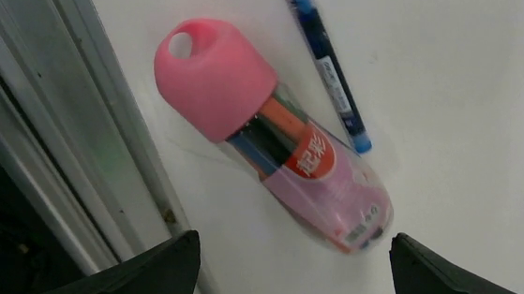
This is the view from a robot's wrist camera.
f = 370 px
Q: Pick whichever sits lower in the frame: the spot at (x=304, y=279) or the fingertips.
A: the spot at (x=304, y=279)
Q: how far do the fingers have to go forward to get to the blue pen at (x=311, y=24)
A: 0.077 meters
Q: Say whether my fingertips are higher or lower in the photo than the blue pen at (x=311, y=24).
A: lower
